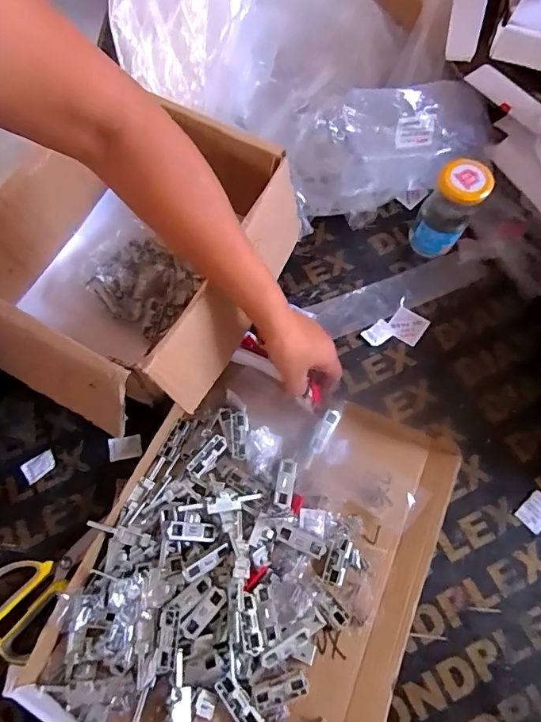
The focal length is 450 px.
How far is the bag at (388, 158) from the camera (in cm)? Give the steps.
Endpoints: (291, 176), (486, 107)
Physical size ≈ 27.5 cm
Size in the image = √((486 - 291)² + (176 - 107)²) = 207 px
Depth = focal length × physical size / size in the image = 450 × 27.5 / 207 = 59.8 cm
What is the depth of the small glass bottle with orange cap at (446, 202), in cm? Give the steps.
Endpoints: (479, 161), (416, 254)
Physical size ≈ 14.2 cm
Size in the image = √((479 - 416)² + (254 - 161)²) = 112 px
Depth = focal length × physical size / size in the image = 450 × 14.2 / 112 = 57.1 cm
